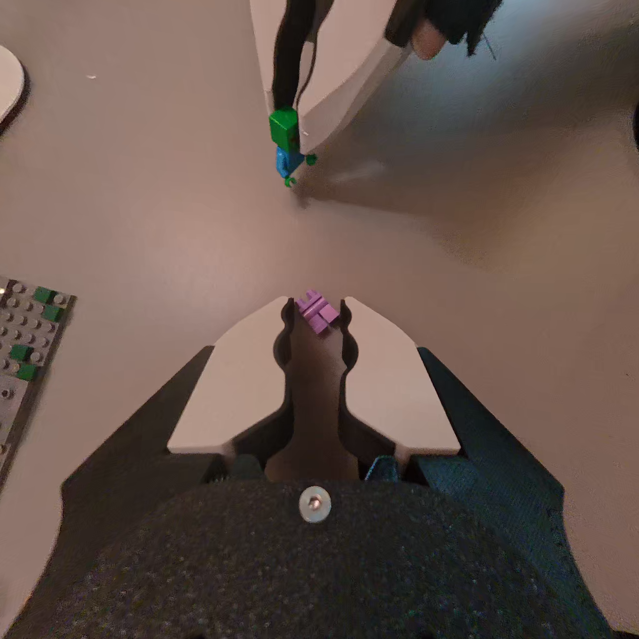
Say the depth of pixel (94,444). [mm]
about 140mm
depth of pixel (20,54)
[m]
about 0.173m
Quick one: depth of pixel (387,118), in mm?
about 162mm
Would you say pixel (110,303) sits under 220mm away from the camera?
yes
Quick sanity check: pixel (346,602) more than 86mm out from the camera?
no
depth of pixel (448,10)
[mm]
about 87mm
